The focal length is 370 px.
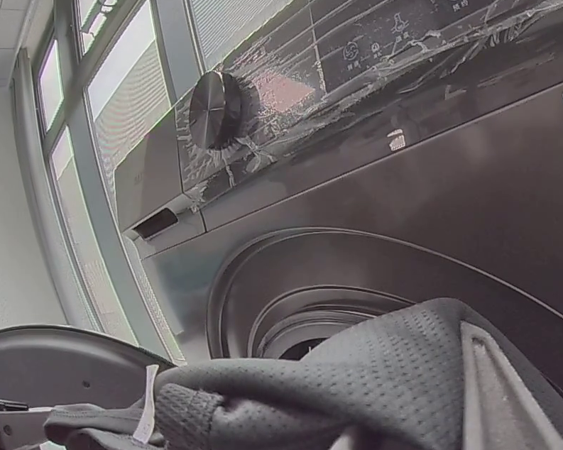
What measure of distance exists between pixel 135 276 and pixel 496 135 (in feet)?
8.943

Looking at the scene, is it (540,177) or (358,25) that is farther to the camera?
(358,25)

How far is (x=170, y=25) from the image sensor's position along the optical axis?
4.966ft

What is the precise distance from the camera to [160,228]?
438mm

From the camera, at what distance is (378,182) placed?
0.684ft

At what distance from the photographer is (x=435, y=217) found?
0.190m

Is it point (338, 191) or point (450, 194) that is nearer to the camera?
point (450, 194)

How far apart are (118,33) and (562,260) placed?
8.262 ft

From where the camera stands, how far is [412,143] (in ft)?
0.604

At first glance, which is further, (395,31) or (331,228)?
(331,228)

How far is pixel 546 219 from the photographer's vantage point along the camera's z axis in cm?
14.6

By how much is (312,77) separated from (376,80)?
1.91 inches

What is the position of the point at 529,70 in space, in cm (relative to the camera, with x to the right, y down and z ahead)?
(10.7, -6.7, 12.8)

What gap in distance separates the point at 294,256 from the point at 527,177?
0.187m

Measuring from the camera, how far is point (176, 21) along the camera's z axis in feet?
5.006

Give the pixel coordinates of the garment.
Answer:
(327, 412)

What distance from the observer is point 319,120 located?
21.7 centimetres

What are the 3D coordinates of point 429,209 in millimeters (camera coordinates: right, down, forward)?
(79, -6, 191)

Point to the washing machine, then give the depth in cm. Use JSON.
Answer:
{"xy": [440, 157], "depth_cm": 17.5}
